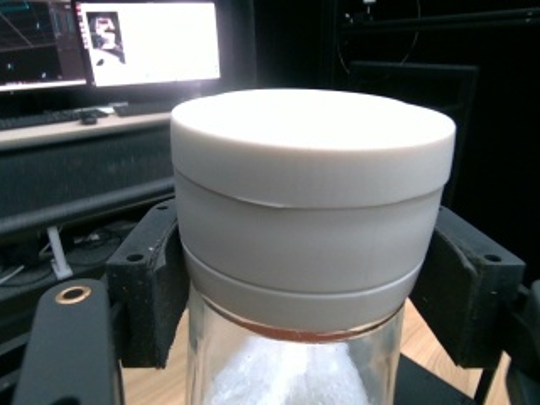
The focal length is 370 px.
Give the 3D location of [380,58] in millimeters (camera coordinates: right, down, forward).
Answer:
(387, -507, 1296)

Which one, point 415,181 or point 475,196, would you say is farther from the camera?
point 475,196

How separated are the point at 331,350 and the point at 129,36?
1.84 meters

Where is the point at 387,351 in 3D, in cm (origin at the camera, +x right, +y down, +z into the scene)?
(2.5, 3.2, 8.0)

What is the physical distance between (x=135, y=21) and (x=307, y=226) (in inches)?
72.93

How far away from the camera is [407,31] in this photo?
117.0 cm

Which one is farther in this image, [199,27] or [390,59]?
[199,27]

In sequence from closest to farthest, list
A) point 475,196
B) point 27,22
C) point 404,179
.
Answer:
point 404,179 < point 475,196 < point 27,22

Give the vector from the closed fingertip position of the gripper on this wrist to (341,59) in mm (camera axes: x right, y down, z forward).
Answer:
(259, -537, 1253)

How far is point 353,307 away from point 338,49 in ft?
4.67

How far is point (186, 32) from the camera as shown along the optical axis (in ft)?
5.71

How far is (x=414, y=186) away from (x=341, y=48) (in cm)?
144.2

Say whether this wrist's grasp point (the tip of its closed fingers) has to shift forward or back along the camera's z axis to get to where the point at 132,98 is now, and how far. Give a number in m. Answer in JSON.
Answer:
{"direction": "forward", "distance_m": 1.626}

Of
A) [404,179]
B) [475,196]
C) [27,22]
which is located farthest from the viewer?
[27,22]

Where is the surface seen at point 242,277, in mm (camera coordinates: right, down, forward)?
(-5, 14, 67)

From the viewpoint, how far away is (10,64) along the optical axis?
147.2cm

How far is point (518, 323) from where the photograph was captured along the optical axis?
69 millimetres

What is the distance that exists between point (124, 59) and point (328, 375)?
1.82m

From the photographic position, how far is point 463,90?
29.1 centimetres

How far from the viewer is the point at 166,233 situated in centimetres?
8.2

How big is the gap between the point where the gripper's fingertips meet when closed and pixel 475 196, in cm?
120.8

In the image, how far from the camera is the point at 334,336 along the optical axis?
0.07m

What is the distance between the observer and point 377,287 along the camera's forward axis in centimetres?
6.8

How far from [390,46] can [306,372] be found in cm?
137.1

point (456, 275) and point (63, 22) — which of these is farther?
point (63, 22)

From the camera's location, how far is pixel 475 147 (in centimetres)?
111.7

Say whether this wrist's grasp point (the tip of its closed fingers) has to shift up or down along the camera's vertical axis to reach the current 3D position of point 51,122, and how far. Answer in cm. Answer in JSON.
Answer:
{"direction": "up", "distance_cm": 32.6}
